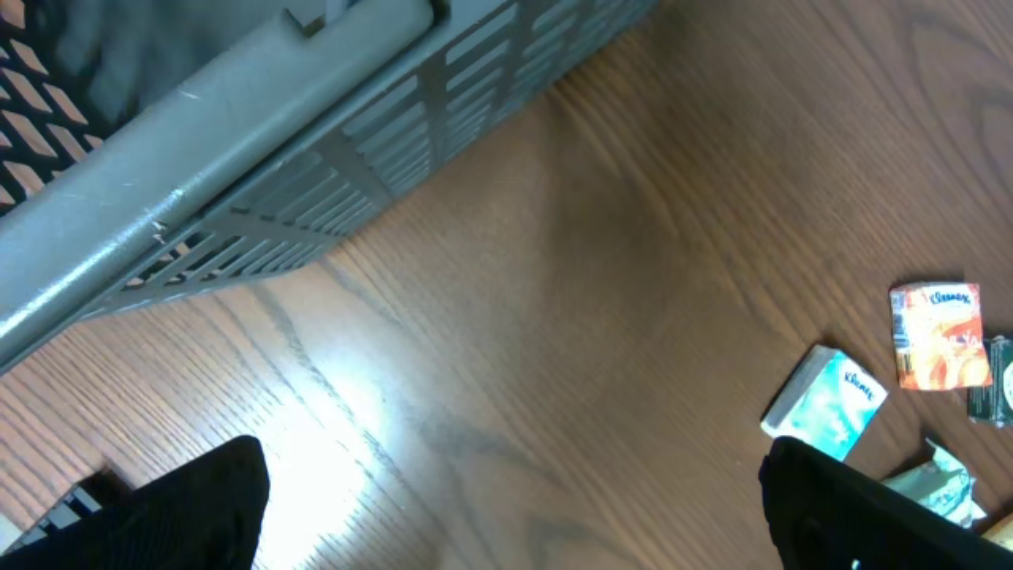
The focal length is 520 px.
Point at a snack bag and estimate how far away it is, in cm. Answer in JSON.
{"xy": [937, 307], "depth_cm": 35.3}
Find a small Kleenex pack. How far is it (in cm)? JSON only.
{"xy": [831, 396], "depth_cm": 34.7}
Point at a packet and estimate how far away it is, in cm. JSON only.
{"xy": [937, 483], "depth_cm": 35.6}
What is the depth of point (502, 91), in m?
0.241
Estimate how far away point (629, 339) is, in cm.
36.5
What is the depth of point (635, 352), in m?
0.366
